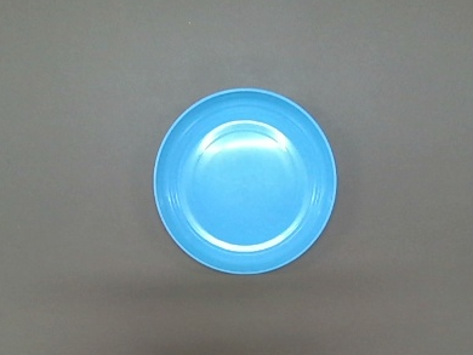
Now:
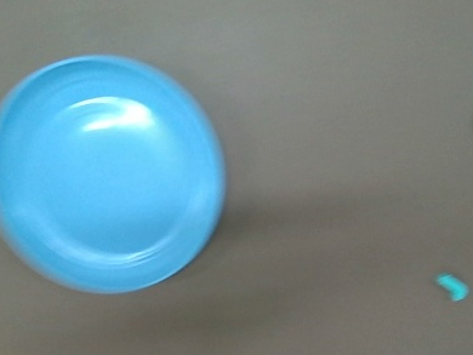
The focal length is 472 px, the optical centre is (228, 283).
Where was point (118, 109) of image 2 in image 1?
[261, 132]
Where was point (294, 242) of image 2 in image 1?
[382, 254]
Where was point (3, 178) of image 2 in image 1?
[164, 174]
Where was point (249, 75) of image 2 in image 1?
[365, 118]
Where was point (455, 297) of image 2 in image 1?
out of view
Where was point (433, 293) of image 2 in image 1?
out of view
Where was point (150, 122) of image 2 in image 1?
[284, 146]
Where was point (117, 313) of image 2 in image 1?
[229, 295]
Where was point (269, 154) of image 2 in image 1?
[372, 180]
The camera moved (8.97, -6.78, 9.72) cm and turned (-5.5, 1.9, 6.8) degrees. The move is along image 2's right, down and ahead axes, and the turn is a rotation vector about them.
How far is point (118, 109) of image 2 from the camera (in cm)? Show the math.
Same point in image 1: (261, 132)
Lens distortion: small
Corrected for the turn = (261, 132) rotated by (5.5, -1.9, -6.8) degrees = (225, 79)
Shift in x = 225 - 118 = 107 px
Pixels from centre = 225 - 228 = -3 px
Depth = (focal length × move right - pixels from centre × move ahead) / shift = (472 × 8.97 - (-3) × 9.72) / 107 = (4233.84 - (-29.16)) / 107 = 4263 / 107 = 39.8 cm
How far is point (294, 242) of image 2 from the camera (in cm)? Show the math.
Same point in image 1: (382, 254)
Lens distortion: small
Corrected for the turn = (382, 254) rotated by (5.5, -1.9, -6.8) degrees = (359, 191)
Shift in x = 359 - 294 = 65 px
Pixels from centre = 359 - 228 = 131 px
Depth = (focal length × move right - pixels from centre × move ahead) / shift = (472 × 8.97 - 131 × 9.72) / 65 = (4233.84 - 1273.32) / 65 = 2960.52 / 65 = 45.5 cm
